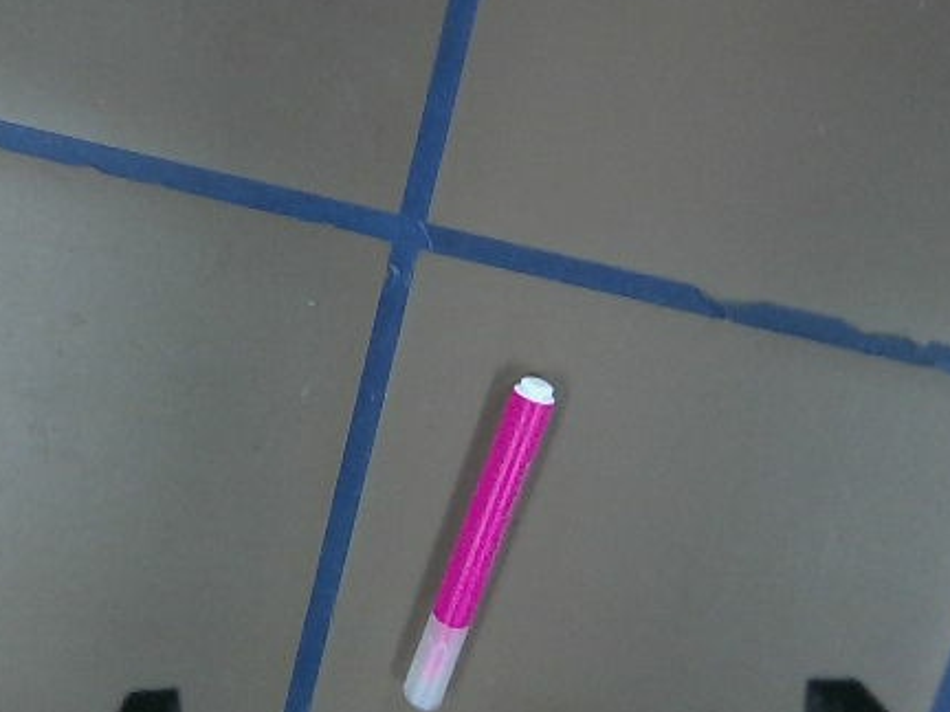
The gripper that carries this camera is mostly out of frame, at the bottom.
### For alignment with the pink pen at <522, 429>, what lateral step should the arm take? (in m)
right: 0.025 metres

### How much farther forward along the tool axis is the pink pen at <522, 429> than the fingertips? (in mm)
~183 millimetres

